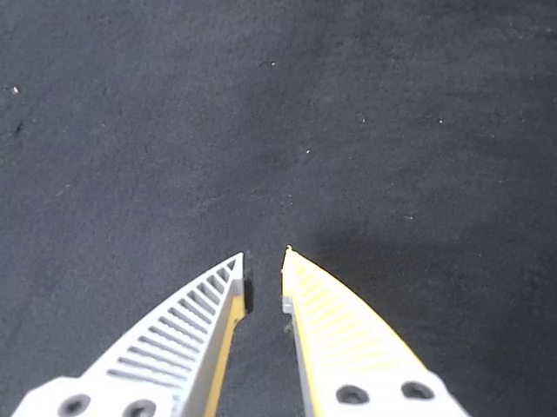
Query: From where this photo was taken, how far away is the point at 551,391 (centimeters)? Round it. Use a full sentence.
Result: The distance between the lens and the point at 551,391 is 13 cm.
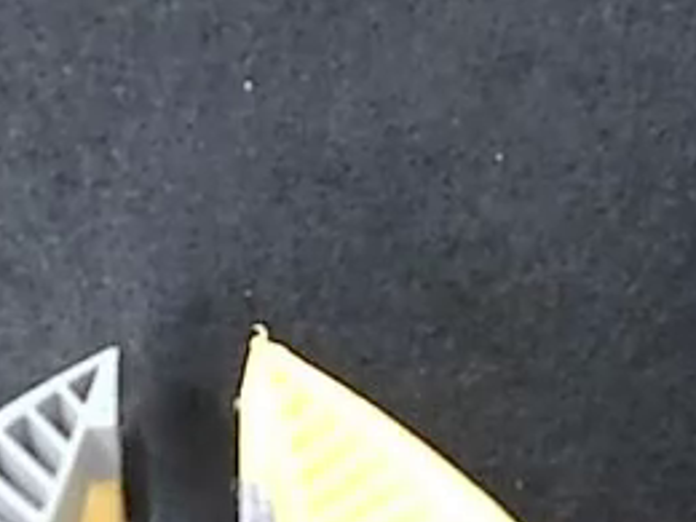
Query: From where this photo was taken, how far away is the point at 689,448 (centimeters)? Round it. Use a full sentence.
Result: The distance between the lens and the point at 689,448 is 12 cm.
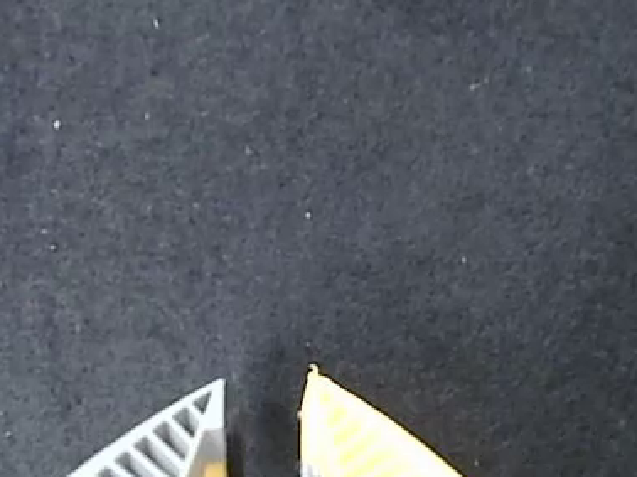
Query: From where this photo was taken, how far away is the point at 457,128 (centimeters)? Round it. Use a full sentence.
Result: The distance between the lens and the point at 457,128 is 12 cm.
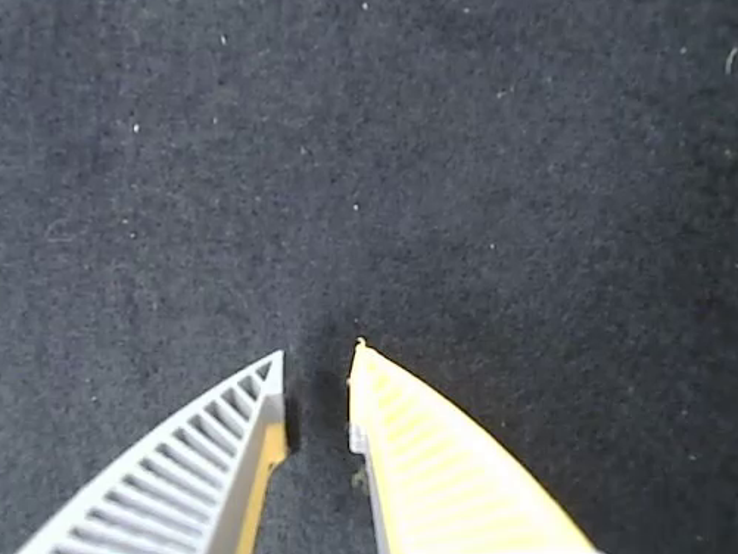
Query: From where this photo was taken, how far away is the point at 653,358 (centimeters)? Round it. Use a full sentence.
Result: The distance between the lens and the point at 653,358 is 12 cm.
